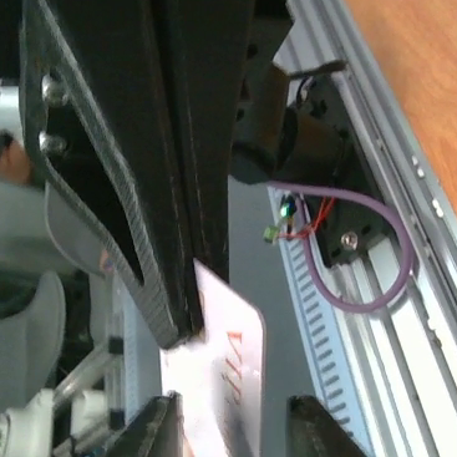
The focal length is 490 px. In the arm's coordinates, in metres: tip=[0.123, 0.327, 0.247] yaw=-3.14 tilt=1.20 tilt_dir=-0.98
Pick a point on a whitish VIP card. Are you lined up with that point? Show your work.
Whitish VIP card: at (216, 369)
Spot straight below the gripper: (233, 420)
Gap right in the picture ≈ -0.002 m
Gap up in the picture ≈ 0.010 m
Picture right, in the arm's axes = (cos(yaw), sin(yaw)) = (cos(-3.14), sin(-3.14)) = (-1.000, -0.002)
Picture up, in the arm's axes = (-sin(yaw), cos(yaw)) = (0.002, -1.000)
Move = gap right × picture right + gap up × picture up = -0.002 × (-1.000, -0.002) + 0.010 × (0.002, -1.000) = (0.002, -0.010) m
New position = tip + move = (0.123, 0.327) + (0.002, -0.010) = (0.125, 0.317) m
Length of the move = √(0.002² + (-0.010)²) = 0.010 m
Lined up (within 0.02 m)? 0.010 < 0.02, so yes
